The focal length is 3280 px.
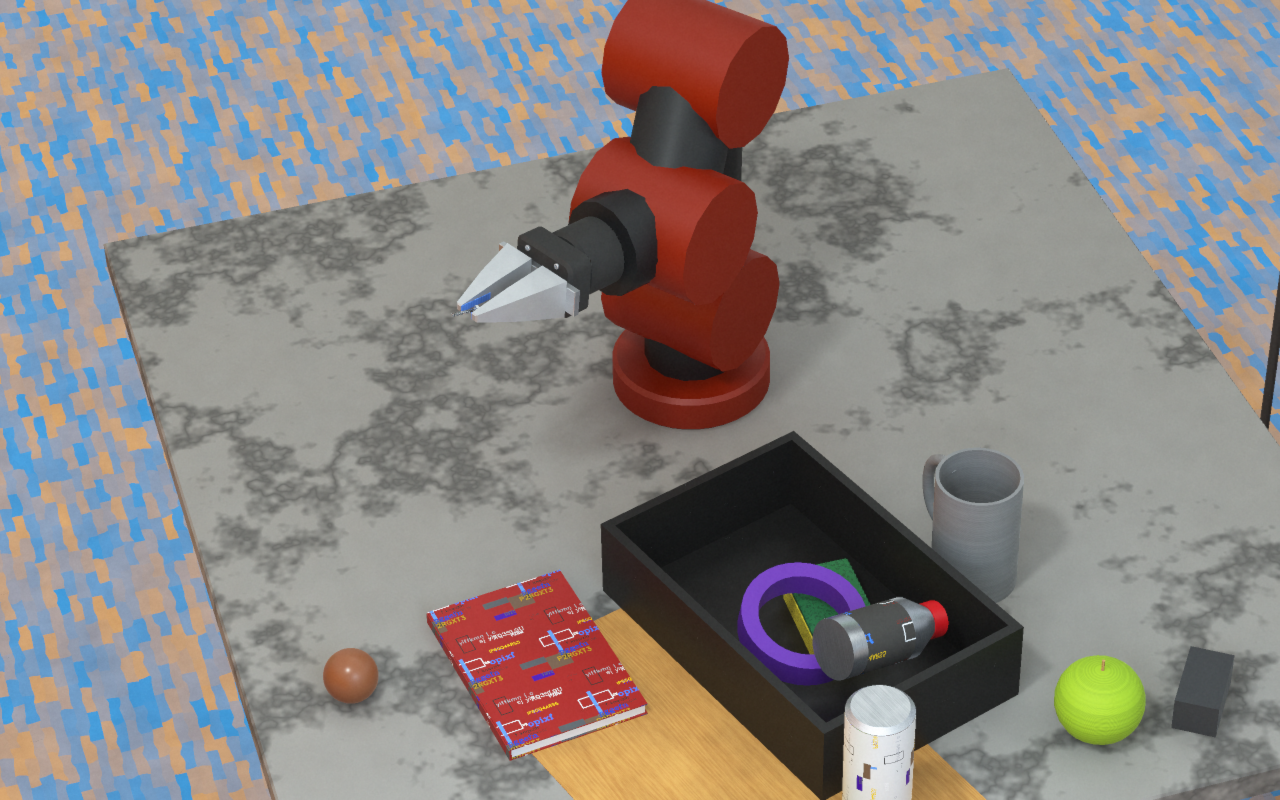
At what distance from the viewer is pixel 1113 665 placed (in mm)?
2580

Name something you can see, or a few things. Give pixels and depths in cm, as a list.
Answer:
- mug (977, 515): 266.4 cm
- block (1202, 691): 260.4 cm

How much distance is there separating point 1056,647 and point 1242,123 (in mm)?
2051

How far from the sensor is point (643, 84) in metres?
2.73

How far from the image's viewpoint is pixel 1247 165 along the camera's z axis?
177.61 inches

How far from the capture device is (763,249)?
3.11m

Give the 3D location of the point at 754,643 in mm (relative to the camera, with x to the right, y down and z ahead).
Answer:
(91, 194, 2611)

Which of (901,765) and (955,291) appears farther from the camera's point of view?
(955,291)

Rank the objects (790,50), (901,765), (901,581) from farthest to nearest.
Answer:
(790,50) > (901,581) > (901,765)

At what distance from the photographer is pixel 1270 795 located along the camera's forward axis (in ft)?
11.81

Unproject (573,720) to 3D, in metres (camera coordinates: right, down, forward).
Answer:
(-0.053, 0.256, 2.618)

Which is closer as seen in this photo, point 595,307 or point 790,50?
point 595,307

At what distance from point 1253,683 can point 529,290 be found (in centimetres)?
66.6

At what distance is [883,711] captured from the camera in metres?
2.45

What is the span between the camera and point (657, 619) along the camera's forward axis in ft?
8.80

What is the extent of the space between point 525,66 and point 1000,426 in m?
1.95

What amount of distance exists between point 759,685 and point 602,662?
15.6 centimetres

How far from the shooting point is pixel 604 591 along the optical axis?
2.75m
